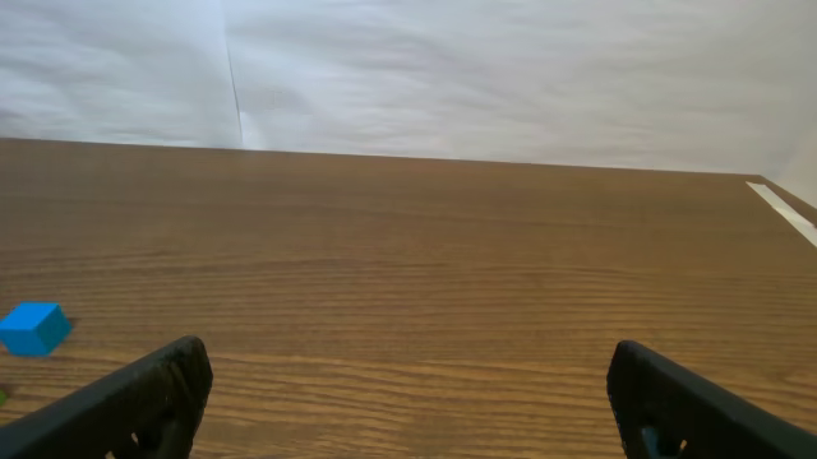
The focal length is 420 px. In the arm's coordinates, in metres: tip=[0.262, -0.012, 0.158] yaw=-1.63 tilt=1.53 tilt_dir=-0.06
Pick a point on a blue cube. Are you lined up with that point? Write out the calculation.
Blue cube: pixel (31, 328)
Where the gripper would land, going straight down: below the picture
Gap right in the picture ≈ -0.258 m
Gap up in the picture ≈ 0.139 m
Picture right, in the arm's axes = (cos(yaw), sin(yaw)) = (cos(-1.63), sin(-1.63)) = (-0.059, -0.998)
Picture up, in the arm's axes = (-sin(yaw), cos(yaw)) = (0.998, -0.059)
Move = gap right * picture right + gap up * picture up = -0.258 * (-0.059, -0.998) + 0.139 * (0.998, -0.059) = (0.154, 0.249) m
Goal = tip + move = (0.262, -0.012) + (0.154, 0.249) = (0.416, 0.237) m
Length of the move = sqrt(0.154^2 + 0.249^2) = 0.293 m
Lined up (within 0.02 m)? 0.293 >= 0.02, so no
